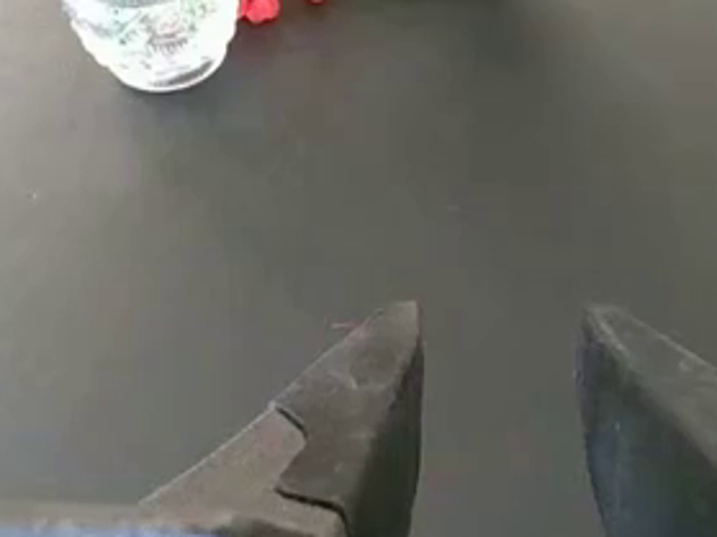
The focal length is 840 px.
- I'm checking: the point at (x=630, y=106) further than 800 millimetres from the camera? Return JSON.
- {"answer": false}
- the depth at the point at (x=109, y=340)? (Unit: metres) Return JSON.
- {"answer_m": 0.301}
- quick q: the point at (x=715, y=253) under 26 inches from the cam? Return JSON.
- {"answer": true}
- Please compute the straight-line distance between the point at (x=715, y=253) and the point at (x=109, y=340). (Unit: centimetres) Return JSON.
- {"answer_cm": 22.7}
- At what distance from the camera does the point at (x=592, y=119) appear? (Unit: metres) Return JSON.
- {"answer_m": 0.356}
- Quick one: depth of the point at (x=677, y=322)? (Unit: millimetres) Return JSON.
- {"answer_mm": 295}
